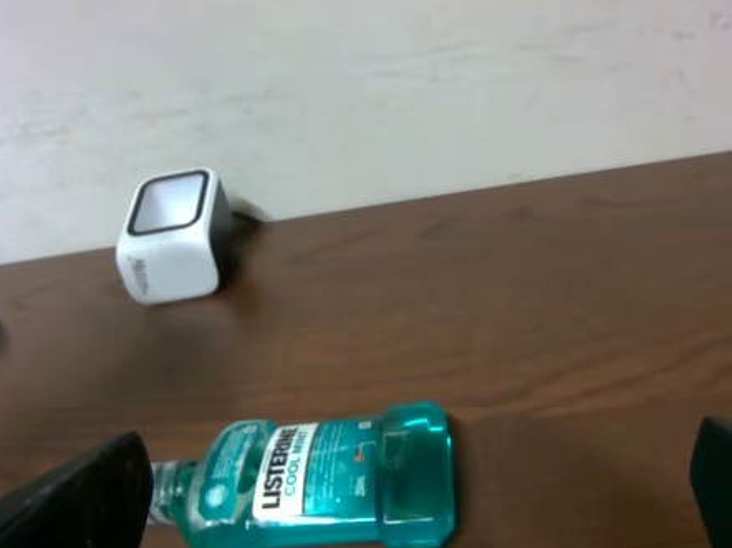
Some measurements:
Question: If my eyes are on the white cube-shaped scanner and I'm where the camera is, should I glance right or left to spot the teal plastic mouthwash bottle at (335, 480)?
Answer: Right

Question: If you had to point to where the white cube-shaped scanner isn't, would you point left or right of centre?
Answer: Right

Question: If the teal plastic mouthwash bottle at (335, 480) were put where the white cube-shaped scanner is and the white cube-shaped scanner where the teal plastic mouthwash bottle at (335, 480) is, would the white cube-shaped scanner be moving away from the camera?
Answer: No

